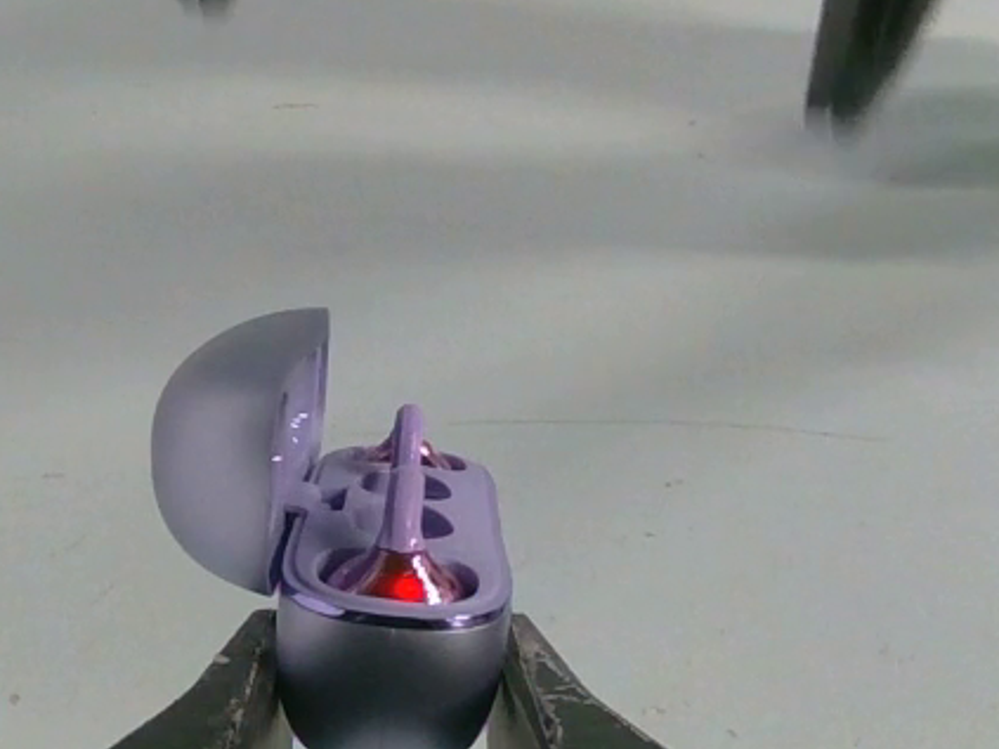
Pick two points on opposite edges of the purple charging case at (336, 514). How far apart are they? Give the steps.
Actual span ≈ 5.8 cm
Edge pixels: (225, 334), (475, 738)
Apparent span = sqrt((475 - 225)^2 + (738 - 334)^2) = 475 px
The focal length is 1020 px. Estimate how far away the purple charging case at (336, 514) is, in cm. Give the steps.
Distance = focal length * actual span / apparent span = 1020 * 5.8 / 475 = 12.5 cm
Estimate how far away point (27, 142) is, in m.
0.562
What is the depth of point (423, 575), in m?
0.116
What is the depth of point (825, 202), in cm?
49.0
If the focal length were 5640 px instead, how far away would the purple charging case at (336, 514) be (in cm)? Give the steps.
Distance = focal length * actual span / apparent span = 5640 * 5.8 / 475 = 68.9 cm
